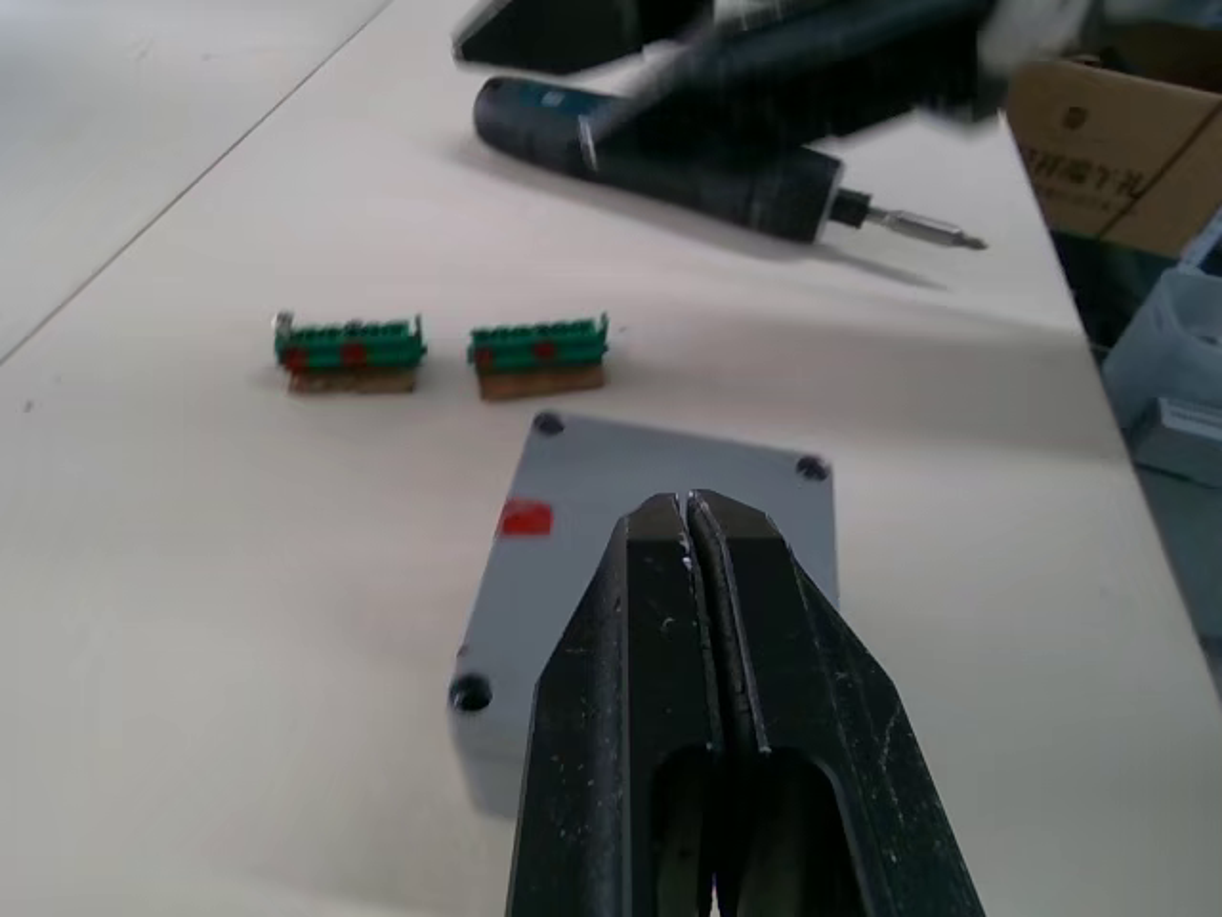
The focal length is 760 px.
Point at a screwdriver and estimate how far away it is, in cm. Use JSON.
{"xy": [783, 195], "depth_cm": 31.7}
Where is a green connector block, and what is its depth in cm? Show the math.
Position in the image: (506, 348)
Endpoints: (467, 354), (606, 338)
Size in the image = √((606 − 467)² + (354 − 338)²) = 140 px
Physical size ≈ 4.8 cm
Depth = focal length × physical size ÷ size in the image = 760 × 4.8 ÷ 140 = 26.1 cm
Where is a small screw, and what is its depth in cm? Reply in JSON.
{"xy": [812, 467], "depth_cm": 18.3}
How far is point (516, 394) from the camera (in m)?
0.263
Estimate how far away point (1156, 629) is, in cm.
22.0
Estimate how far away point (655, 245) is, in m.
0.328
